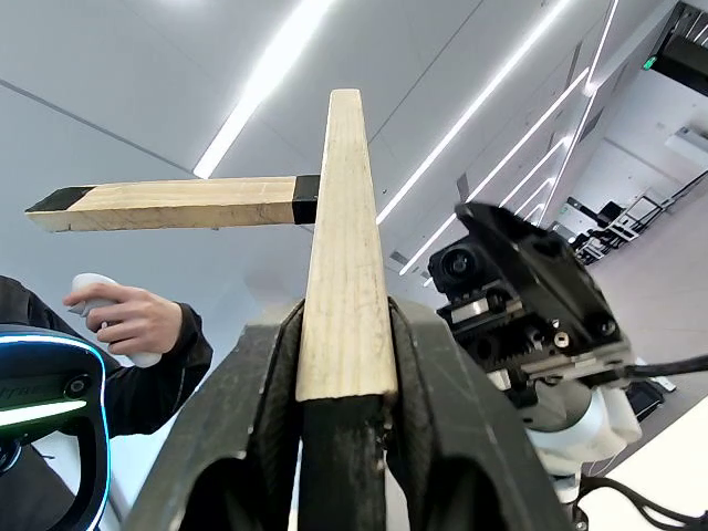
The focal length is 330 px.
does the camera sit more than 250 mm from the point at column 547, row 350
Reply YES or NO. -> NO.
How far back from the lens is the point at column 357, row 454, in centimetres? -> 6.3
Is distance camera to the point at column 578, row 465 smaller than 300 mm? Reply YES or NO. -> YES.
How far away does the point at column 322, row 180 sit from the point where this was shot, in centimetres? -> 13.0
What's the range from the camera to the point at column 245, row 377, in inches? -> 2.4
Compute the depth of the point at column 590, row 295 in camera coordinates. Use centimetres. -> 13.0
